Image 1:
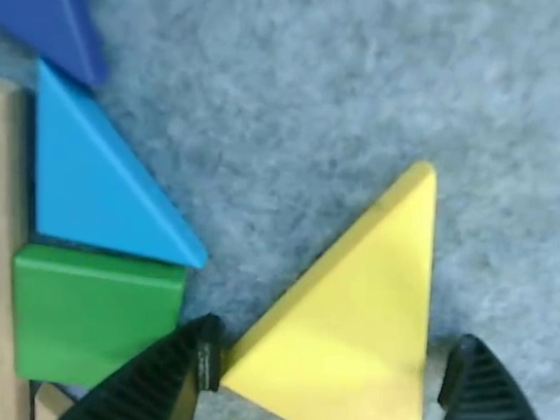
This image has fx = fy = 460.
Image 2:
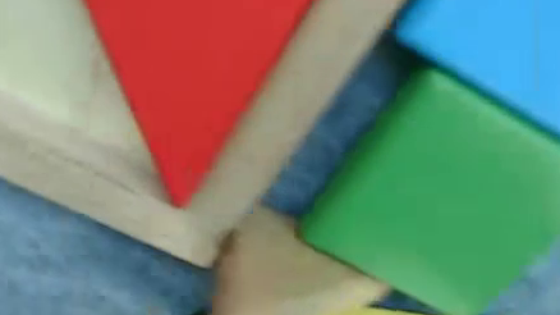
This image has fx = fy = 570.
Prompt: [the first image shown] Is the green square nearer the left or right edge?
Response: Left.

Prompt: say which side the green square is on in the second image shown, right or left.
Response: Right.

